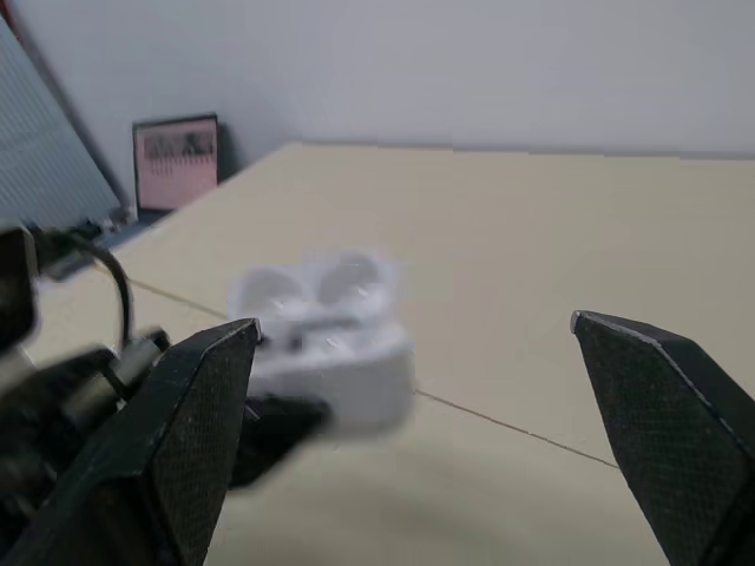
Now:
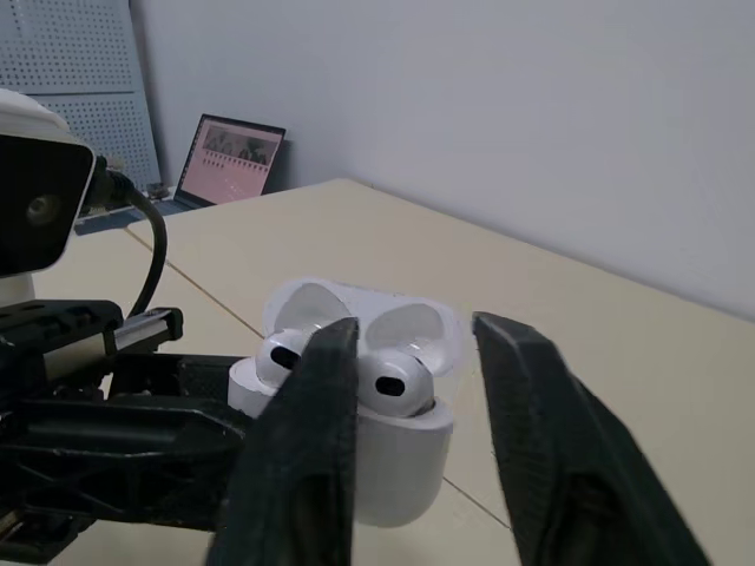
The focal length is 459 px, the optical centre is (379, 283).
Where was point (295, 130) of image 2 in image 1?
[227, 110]
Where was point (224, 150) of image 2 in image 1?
[167, 153]
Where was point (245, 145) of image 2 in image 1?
[185, 141]
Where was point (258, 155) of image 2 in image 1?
[201, 146]
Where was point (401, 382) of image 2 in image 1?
moved
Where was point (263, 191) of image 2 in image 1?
[218, 180]
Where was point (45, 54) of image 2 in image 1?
out of view
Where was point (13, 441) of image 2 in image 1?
moved
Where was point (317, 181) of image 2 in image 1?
[266, 153]
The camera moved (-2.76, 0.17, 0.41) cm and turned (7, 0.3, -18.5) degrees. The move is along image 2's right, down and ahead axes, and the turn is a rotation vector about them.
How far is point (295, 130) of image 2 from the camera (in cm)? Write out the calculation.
Same point in image 1: (227, 110)
Lens distortion: small
With the camera's turn undone = (227, 110) rotated by (-7, -0.3, 18.5) degrees = (282, 133)
Disparity in x = 282 − 295 = -13 px
Pixels from centre = 282 − 379 = -97 px
Depth = (focal length × move right − pixels from centre × move ahead) / disparity = (459 × (-2.76) − (-97) × 0.41) / (-13) = (-1266.84 − (-39.77)) / (-13) = -1227.07 / (-13) = 94.4 cm
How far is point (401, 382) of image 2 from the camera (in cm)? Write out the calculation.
Same point in image 1: it moved, so can't triangulate
Depth ≈ 9.5 cm
